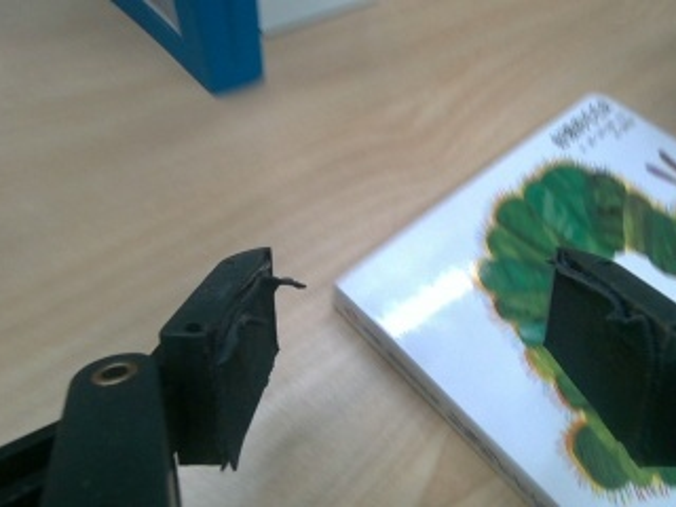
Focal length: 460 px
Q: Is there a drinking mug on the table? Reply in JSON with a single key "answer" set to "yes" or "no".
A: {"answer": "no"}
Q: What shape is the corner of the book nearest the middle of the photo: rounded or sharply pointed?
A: Slightly rounded
Q: What is the distance between the camera and pixel <634, 98>?
A: 24.7 cm
Q: Tell me if the cover seen at <594, 201> is farther away than pixel <254, 480>. (Y/N)
A: Y
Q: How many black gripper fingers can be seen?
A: Two
Q: If I'm looking through this camera, how far away is pixel <455, 377>?
A: 14.0 cm
